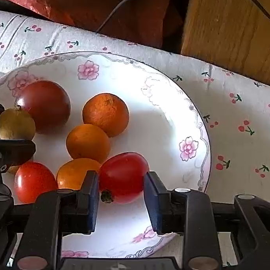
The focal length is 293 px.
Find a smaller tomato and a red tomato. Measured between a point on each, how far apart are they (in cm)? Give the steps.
Smaller tomato: at (34, 182), depth ≈ 17.4 cm
Red tomato: at (123, 177), depth ≈ 15.6 cm
Difference across the image ≈ 5.7 cm
Depth difference = 17.4 - 15.6 = 1.8 cm
Total distance = sqrt(difference across the image^2 + depth difference^2) = sqrt(5.7^2 + 1.8^2) = 6.0 cm
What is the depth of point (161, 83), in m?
0.235
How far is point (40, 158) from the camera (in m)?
0.213
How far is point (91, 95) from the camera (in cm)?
25.3
